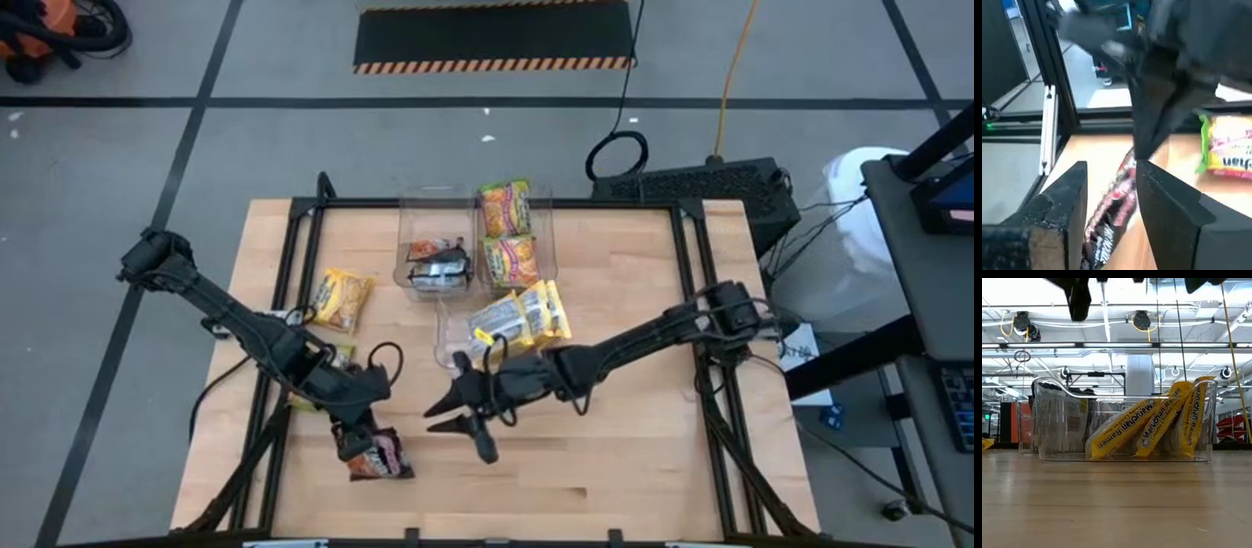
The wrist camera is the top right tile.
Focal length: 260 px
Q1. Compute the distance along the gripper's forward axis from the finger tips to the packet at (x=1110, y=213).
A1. Roughly 4.3 in.

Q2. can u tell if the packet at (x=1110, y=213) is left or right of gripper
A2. Right.

